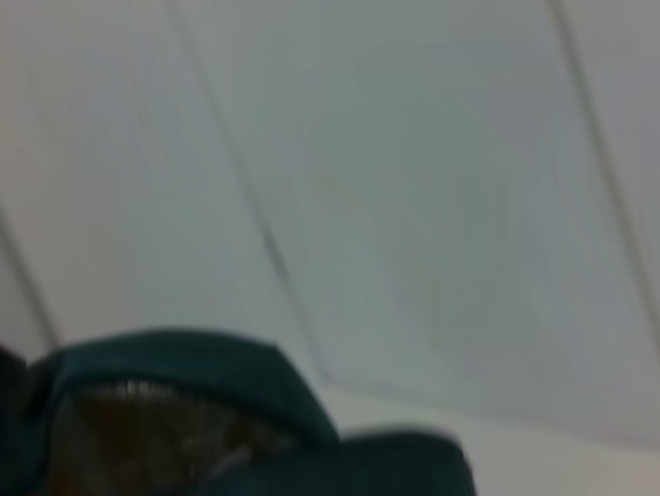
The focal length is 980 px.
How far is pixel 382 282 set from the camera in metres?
0.763

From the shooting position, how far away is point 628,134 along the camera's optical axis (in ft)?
1.713

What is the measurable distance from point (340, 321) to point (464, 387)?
0.139 metres

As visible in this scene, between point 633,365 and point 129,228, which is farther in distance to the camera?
point 129,228

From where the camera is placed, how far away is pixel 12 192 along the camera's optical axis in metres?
1.407

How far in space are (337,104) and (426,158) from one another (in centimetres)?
8.8

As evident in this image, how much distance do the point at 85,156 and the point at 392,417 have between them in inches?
18.87

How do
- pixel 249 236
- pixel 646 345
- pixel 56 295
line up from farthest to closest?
pixel 56 295 > pixel 249 236 > pixel 646 345

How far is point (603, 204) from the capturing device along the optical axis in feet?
1.829

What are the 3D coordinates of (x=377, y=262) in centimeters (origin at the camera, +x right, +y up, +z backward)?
(3.7, -1.1, -75.5)

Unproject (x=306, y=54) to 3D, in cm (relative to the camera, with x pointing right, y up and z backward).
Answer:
(-1.7, 13.8, -70.0)

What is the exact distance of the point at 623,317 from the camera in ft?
1.934

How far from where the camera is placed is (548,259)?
0.611 m

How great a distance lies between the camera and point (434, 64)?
60.5 centimetres

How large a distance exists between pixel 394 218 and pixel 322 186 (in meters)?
0.080

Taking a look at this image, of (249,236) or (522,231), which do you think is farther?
(249,236)

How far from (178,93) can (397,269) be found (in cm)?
27.6

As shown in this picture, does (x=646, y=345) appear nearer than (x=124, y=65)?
Yes

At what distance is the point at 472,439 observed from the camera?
2.525 ft

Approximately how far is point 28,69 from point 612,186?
0.768 metres

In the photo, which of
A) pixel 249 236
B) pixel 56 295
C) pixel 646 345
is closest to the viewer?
pixel 646 345

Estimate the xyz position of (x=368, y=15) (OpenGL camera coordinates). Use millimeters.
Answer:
(24, 149, -631)

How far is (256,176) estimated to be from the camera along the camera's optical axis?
83.6 centimetres
